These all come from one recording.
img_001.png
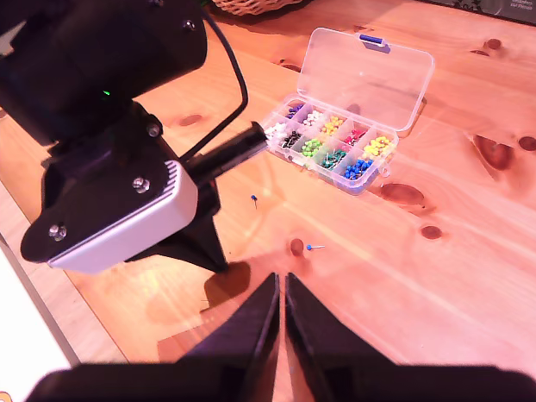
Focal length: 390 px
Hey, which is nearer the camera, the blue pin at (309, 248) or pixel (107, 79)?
Pixel (107, 79) is closer to the camera.

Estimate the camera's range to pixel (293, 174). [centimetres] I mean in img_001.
Looks like 36.2 cm.

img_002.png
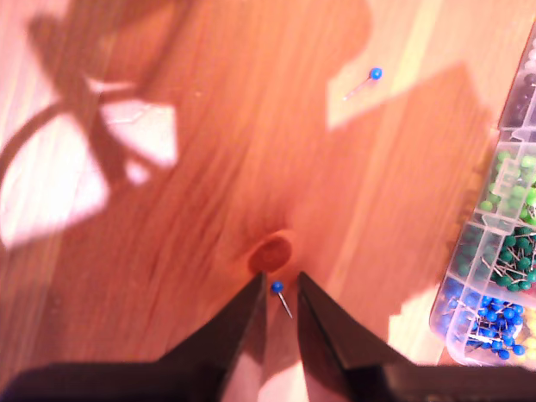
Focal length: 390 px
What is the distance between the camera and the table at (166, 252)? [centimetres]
Around 12.8 cm.

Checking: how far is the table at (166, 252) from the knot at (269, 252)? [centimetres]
About 3.4 cm.

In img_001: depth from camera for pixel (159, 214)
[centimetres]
Roughly 16.8 cm from the viewpoint.

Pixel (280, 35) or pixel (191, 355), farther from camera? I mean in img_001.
Pixel (280, 35) is further.

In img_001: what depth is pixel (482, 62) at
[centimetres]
Its depth is about 36.8 cm.

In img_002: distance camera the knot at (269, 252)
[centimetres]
The depth is 13.3 cm.

